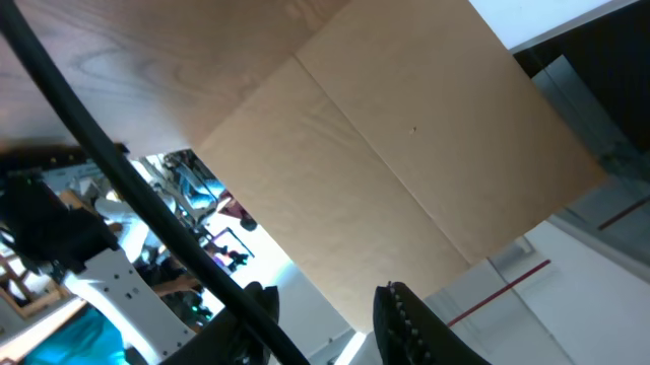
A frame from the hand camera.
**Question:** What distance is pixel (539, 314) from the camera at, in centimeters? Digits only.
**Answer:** 279.5

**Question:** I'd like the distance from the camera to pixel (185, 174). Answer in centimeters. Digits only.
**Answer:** 340.7

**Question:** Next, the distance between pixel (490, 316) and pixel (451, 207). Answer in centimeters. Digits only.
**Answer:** 286.1

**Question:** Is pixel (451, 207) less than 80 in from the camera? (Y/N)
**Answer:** Y

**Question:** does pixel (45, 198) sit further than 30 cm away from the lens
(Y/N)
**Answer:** Y

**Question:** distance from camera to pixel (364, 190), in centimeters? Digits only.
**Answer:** 94.1

